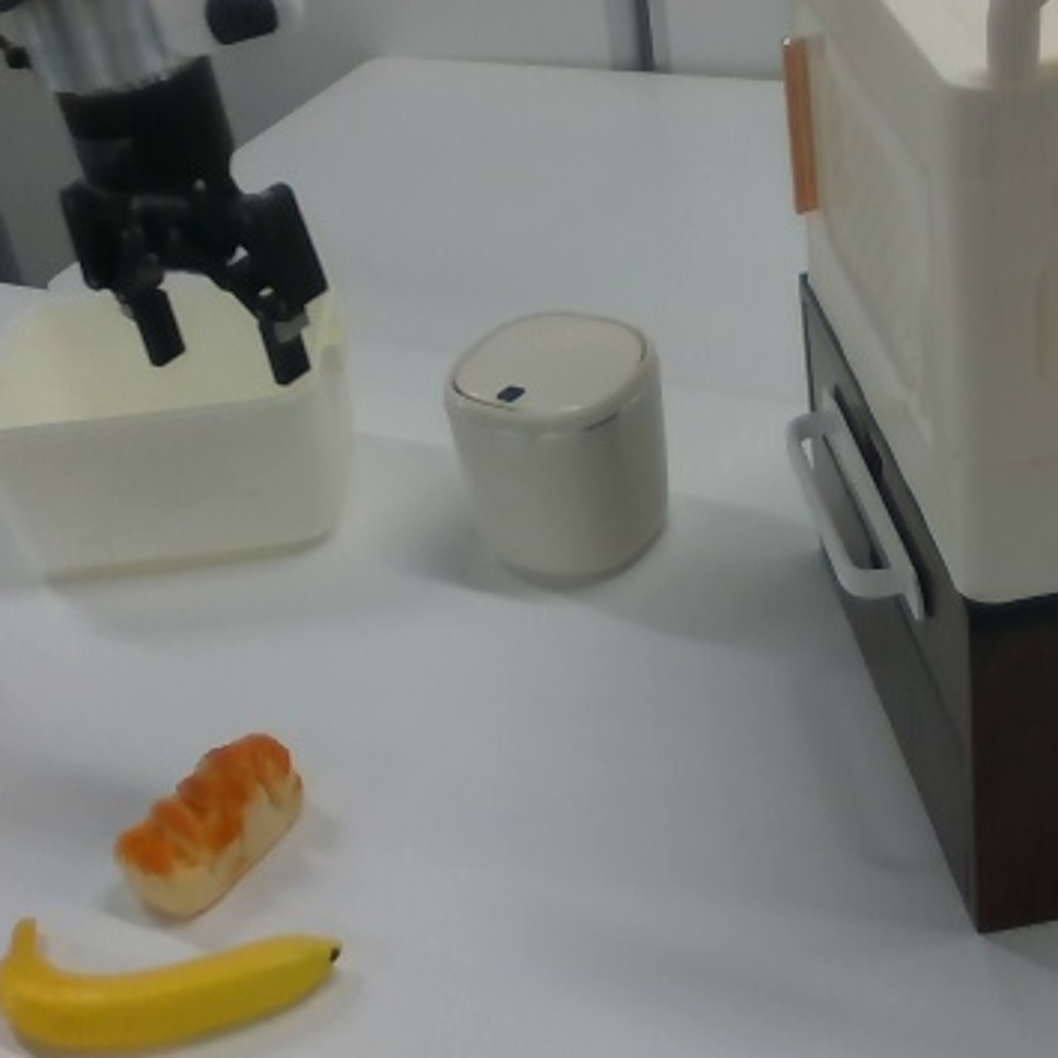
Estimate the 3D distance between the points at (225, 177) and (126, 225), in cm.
6.2
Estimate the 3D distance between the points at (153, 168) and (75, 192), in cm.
8.9
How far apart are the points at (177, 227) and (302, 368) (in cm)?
9.4
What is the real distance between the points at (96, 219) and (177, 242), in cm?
6.9
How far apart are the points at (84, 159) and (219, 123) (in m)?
0.07
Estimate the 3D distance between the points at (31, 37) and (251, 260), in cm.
14.8
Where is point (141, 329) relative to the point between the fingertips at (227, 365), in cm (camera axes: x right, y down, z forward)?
-4.7, -1.9, 0.5
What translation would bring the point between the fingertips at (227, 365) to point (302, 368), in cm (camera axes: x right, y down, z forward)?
4.5, 0.3, -3.2
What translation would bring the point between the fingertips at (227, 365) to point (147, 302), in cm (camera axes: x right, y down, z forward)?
-4.4, -3.4, 0.4
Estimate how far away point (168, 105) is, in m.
0.86
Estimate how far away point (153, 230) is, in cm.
91.5
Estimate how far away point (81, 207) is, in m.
0.94
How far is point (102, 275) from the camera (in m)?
0.96
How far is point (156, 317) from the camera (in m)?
0.97
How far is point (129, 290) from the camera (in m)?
0.95
